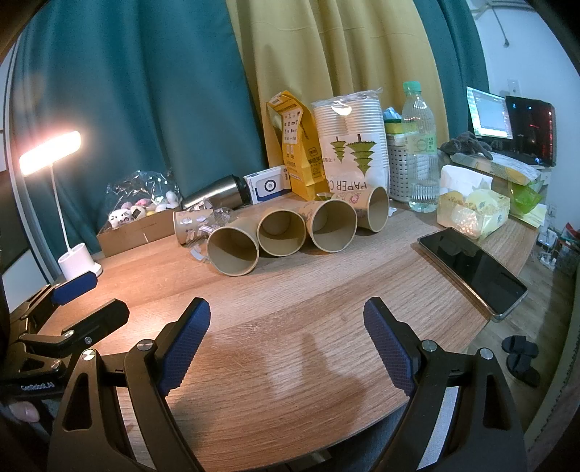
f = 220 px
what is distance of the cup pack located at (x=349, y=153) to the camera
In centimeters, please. ~37.7cm
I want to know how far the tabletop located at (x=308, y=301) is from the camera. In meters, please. ~0.237m
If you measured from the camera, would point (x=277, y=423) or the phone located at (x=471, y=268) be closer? point (x=277, y=423)
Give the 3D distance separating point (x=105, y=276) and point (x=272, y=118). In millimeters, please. ~565mm
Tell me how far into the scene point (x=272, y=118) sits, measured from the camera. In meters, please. ~0.531m
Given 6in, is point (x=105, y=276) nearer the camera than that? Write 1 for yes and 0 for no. 0
